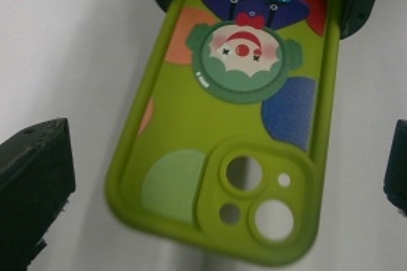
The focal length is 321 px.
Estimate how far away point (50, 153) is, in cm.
7.5
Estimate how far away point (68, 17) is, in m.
0.225
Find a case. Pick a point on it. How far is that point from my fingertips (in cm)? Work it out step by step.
Where the fingertips would meet: pixel (229, 127), depth: about 11.2 cm
Case: pixel (235, 102), depth: about 12.4 cm
Ahead = object depth - fingertip depth = 12.4 - 11.2 = 1.2 cm
Right of the fingertips: about 0.3 cm
Down from the fingertips: about -0.9 cm
Distance = sqrt(ahead^2 + right^2 + down^2) = sqrt(1.2^2 + 0.3^2 + (-0.9)^2) = 1.5 cm
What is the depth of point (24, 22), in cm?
22.3
